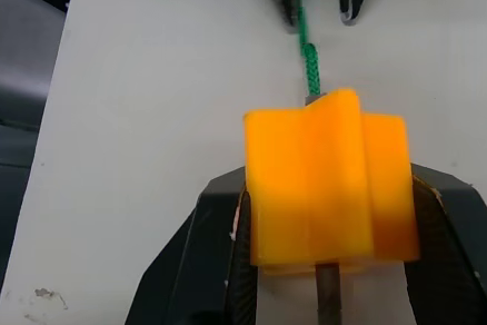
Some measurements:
To grasp the orange-yellow block, the gripper must open about 3.1 cm.
The camera sees the orange-yellow block at a depth of 7.9 cm.
